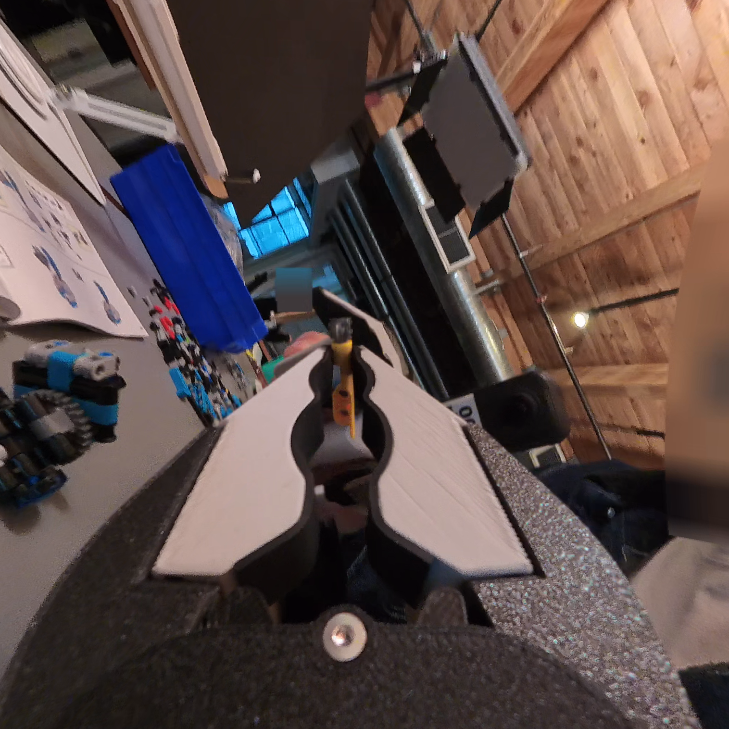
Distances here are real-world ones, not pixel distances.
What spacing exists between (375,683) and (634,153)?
3.499 meters

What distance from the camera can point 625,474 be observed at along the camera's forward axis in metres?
0.356

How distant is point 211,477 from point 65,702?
3.9cm

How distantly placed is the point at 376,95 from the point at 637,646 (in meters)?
5.308

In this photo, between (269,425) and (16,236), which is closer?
(269,425)

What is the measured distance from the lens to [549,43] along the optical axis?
2657 millimetres

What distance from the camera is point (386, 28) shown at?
4234mm

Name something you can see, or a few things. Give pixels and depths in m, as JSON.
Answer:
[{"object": "small blue-and-black gear assembly", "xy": [27, 419], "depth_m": 0.125}, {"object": "blue bin", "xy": [187, 254], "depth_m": 0.556}, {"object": "yellow beam", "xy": [343, 389], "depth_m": 0.139}]

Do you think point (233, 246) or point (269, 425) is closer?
point (269, 425)

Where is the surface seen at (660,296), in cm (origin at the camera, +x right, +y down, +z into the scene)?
(212.9, -46.8, 293.4)

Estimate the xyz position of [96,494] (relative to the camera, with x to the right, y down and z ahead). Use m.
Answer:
(-0.122, 0.060, 0.168)

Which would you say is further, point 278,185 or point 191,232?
point 278,185

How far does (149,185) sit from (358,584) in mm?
578

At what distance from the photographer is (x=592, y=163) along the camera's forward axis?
3.016 meters

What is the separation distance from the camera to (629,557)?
0.302m

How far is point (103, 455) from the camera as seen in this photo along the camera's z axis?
189 mm

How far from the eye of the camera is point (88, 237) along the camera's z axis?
326 millimetres

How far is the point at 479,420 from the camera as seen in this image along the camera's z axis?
0.823 ft
